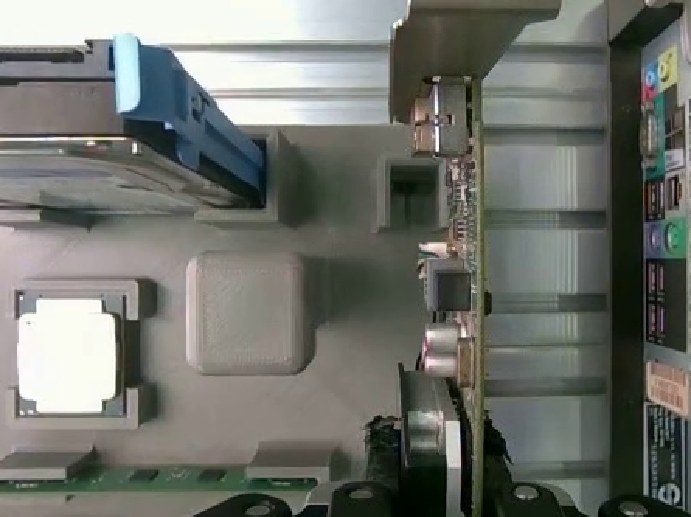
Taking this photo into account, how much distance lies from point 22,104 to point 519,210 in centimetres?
21.0

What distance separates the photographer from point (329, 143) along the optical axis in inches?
11.22

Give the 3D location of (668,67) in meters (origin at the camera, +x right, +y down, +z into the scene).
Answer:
(0.131, -0.078, 0.237)

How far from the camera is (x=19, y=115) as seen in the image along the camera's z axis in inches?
5.41

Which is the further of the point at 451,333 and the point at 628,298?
the point at 628,298

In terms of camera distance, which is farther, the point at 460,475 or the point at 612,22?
the point at 612,22

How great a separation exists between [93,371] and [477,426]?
20.3 centimetres

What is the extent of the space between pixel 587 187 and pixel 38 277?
25.7 cm

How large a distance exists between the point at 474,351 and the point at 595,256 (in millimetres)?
177

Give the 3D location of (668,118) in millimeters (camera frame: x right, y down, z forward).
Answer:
(132, -57, 239)

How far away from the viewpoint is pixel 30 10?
11.93 inches

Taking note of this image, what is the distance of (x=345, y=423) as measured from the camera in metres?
0.282

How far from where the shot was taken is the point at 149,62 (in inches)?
5.07

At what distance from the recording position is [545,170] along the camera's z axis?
282mm

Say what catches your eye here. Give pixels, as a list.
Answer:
- gpu (471,241)

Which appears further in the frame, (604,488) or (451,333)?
(604,488)

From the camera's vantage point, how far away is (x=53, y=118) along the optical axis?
13.7 centimetres

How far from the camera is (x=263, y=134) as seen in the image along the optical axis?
0.247 m
